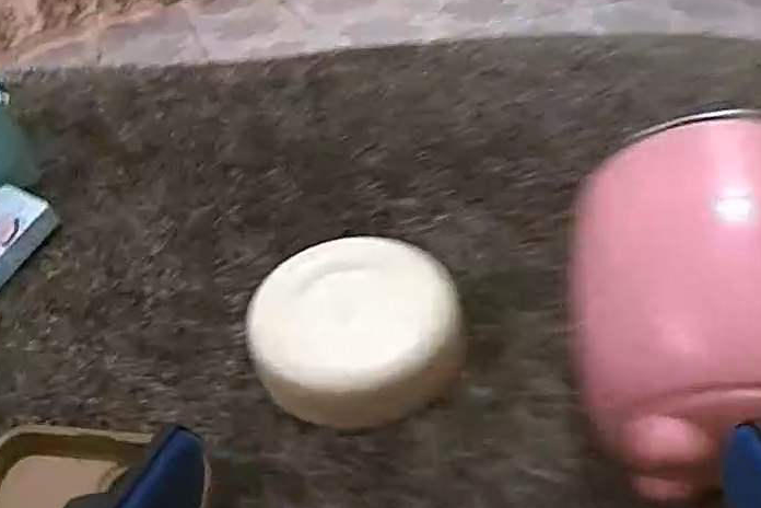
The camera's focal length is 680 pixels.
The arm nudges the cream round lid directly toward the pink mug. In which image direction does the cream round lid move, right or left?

Right

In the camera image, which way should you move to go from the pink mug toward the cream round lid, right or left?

Left

